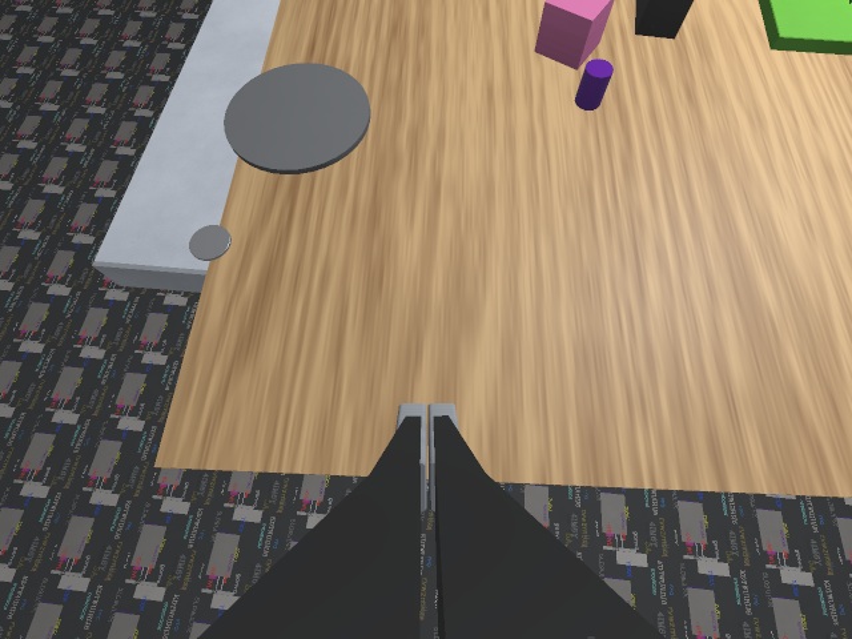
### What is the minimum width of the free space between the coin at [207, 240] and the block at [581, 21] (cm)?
Approx. 24.0 centimetres.

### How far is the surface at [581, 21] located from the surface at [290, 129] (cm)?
Approx. 19.3 centimetres.

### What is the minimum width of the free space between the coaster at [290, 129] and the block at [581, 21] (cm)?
Approx. 12.2 centimetres.

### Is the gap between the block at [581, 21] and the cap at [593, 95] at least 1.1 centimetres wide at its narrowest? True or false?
True.

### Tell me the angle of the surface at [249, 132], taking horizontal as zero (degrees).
Approx. 0°.

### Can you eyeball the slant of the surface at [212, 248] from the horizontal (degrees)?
Approx. 0°.

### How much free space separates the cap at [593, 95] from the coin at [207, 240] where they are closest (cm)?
Approx. 23.1 centimetres.

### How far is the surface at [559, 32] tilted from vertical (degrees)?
Approx. 0°.

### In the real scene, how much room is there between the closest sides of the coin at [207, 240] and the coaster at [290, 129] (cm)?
Approx. 4.5 centimetres.

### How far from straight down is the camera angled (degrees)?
Approx. 24°.

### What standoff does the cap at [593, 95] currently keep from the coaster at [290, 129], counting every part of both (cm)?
Approx. 13.3 centimetres.

